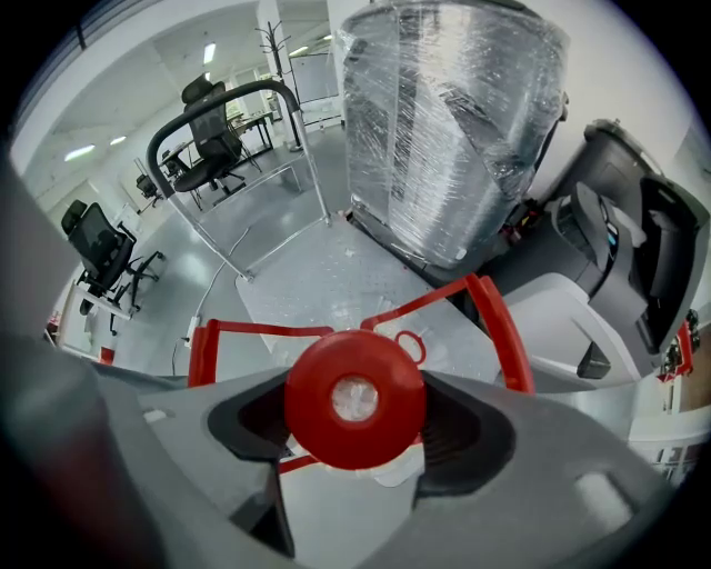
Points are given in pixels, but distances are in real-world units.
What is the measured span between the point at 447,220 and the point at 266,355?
94.0cm

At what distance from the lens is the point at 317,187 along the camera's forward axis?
64.8 centimetres

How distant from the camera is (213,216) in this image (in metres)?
0.44

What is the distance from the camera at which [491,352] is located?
506mm

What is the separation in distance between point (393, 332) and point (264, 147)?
129.32 inches

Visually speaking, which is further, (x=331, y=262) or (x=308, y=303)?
(x=331, y=262)

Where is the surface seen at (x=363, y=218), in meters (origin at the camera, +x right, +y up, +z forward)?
(0.042, 0.345, 0.790)

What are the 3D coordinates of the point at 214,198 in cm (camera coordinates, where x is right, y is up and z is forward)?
(-169.6, 108.8, 153.4)

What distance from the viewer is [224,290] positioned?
91.7 centimetres

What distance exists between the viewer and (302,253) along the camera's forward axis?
75.6 centimetres

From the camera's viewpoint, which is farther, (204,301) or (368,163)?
(204,301)

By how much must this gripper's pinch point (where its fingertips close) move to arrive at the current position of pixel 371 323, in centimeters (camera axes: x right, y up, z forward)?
(6.4, -7.2, 46.9)

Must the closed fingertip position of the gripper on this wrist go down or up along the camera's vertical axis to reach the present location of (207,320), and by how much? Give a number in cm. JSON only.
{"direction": "down", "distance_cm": 14.7}

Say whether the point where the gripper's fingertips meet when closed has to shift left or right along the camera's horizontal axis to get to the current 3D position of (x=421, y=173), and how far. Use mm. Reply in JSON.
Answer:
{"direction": "right", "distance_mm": 198}

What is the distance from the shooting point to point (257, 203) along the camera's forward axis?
1.732 feet

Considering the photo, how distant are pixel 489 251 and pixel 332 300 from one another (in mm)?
779

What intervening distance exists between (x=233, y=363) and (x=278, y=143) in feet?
10.32

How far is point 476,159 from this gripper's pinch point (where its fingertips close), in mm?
504

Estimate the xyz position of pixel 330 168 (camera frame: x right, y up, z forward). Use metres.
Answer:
(-0.259, 1.259, 1.532)

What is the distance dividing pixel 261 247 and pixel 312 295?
2.270 feet

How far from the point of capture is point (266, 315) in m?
0.63

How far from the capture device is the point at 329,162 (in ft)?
5.25

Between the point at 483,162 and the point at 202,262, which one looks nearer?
the point at 483,162

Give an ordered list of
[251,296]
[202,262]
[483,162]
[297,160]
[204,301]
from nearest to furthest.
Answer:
[483,162] → [297,160] → [251,296] → [204,301] → [202,262]

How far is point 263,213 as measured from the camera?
1.891ft

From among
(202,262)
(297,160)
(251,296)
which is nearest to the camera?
(297,160)

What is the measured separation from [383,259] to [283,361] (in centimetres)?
56.7
